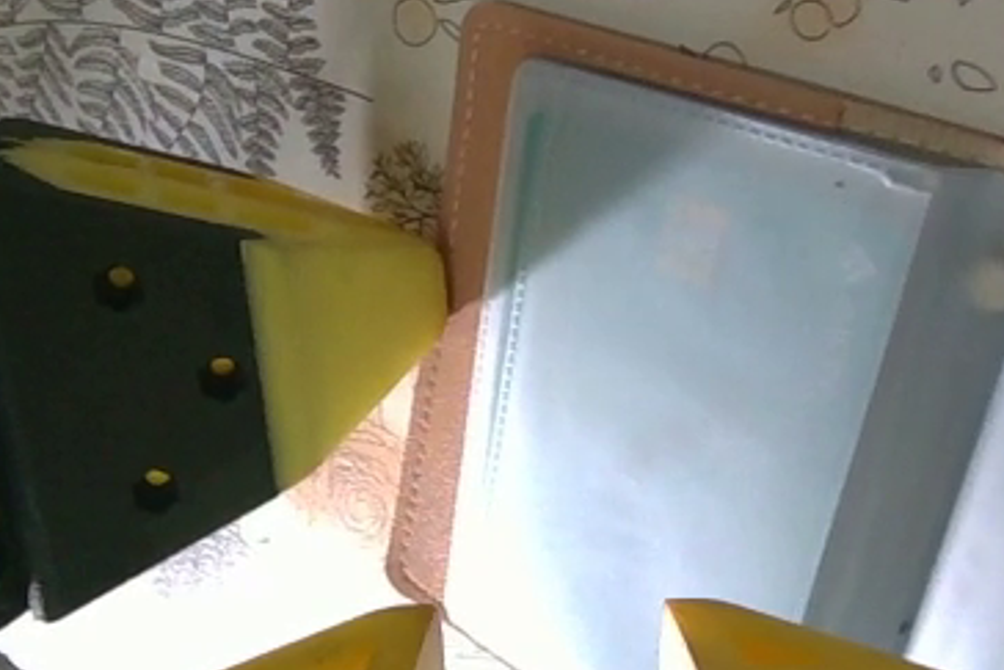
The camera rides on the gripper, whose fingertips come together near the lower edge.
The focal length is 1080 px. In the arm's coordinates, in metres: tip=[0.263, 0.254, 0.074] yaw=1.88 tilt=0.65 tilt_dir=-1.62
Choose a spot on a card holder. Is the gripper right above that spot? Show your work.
Card holder: pixel (757, 384)
Going straight down, the gripper lands at: (788, 451)
Error right in the picture: about -0.005 m
Error up in the picture: about 0.008 m
Picture right, in the arm's axes = (cos(yaw), sin(yaw)) = (cos(1.88), sin(1.88)) = (-0.304, 0.953)
Picture up, in the arm's axes = (-sin(yaw), cos(yaw)) = (-0.953, -0.304)
Move = error right * picture right + error up * picture up = -0.005 * (-0.304, 0.953) + 0.008 * (-0.953, -0.304) = (-0.006, -0.007) m
Goal = tip + move = (0.263, 0.254) + (-0.006, -0.007) = (0.257, 0.247) m
Length of the move = sqrt((-0.006)^2 + (-0.007)^2) = 0.009 m
Lined up (within 0.02 m)? 0.009 < 0.02, so yes
